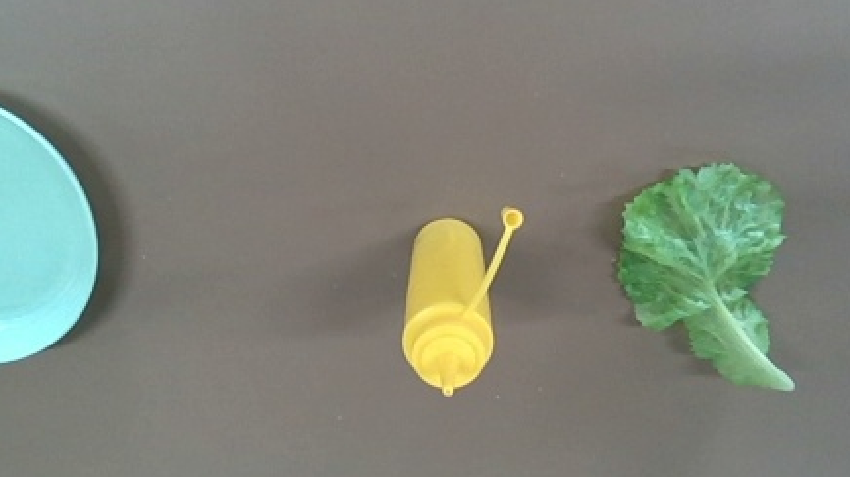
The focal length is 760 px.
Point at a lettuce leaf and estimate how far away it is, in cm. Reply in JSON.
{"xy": [703, 232], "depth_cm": 49.8}
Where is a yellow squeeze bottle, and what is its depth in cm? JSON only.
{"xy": [450, 336], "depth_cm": 38.4}
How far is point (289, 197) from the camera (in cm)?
51.7
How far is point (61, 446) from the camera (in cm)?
59.1
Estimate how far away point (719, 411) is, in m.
0.572
